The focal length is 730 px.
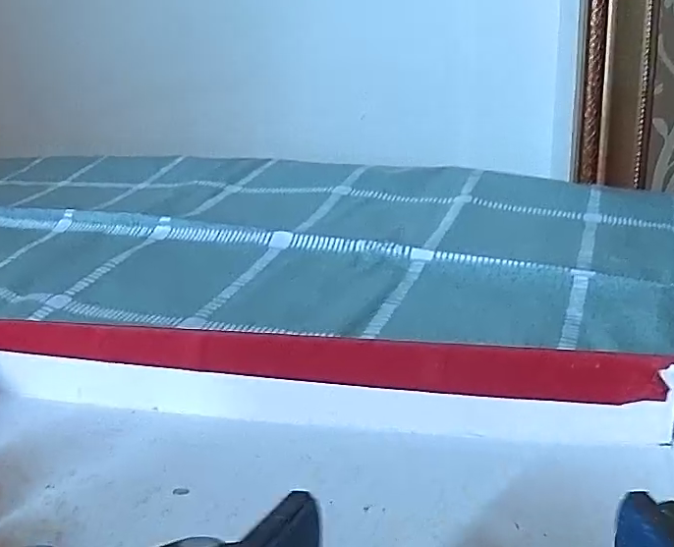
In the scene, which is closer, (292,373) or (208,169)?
(292,373)

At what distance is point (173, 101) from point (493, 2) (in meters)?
0.387

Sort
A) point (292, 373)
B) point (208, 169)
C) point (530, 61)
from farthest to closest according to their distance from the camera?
point (530, 61) → point (208, 169) → point (292, 373)

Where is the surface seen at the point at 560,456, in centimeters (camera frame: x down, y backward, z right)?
(6.3, -23.8, 7.6)

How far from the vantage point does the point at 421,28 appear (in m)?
0.790

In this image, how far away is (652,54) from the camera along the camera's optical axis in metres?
0.686

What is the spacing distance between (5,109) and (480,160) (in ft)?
1.997

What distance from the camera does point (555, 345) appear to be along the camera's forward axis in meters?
0.321

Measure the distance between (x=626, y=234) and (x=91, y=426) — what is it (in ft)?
1.100

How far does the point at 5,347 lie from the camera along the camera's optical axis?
0.298 metres

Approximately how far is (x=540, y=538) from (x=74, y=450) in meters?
0.172

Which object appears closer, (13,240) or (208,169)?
(13,240)

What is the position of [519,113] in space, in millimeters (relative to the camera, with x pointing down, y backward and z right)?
(-186, -813, 204)

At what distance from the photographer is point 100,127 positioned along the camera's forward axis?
873 mm

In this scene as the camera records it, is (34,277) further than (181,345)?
Yes

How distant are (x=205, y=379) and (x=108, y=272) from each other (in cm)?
18.0

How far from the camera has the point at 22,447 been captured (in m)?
0.265

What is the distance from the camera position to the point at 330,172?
1.903 feet

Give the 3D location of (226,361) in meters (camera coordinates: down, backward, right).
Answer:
(0.032, -0.273, -0.042)

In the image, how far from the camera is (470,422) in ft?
0.827

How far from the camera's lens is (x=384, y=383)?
25.9 cm

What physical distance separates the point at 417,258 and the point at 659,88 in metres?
0.445

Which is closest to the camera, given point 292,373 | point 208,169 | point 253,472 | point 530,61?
point 253,472
